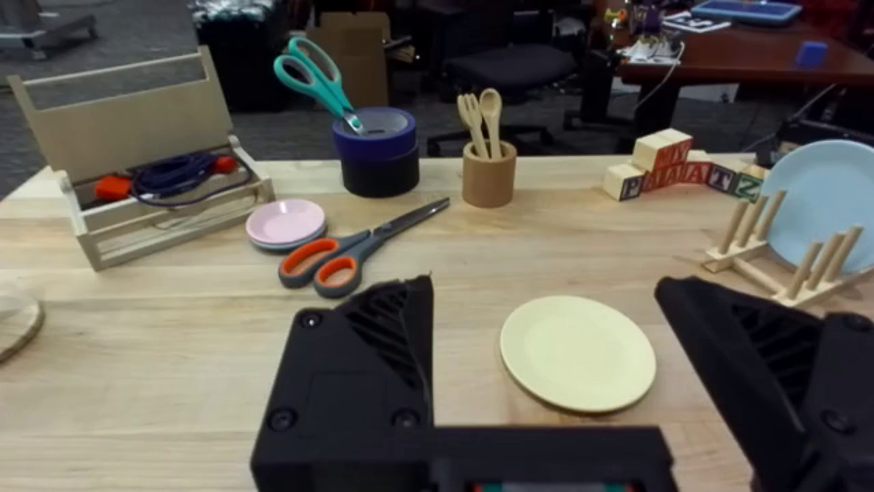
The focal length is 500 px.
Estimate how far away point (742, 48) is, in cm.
144.8
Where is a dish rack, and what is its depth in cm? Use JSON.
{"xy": [784, 263], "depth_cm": 47.3}
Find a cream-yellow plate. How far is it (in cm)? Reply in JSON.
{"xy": [578, 351], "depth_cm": 38.0}
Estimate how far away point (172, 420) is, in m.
0.341
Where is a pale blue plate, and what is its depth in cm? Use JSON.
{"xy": [824, 205], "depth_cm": 43.2}
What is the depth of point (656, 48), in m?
1.366
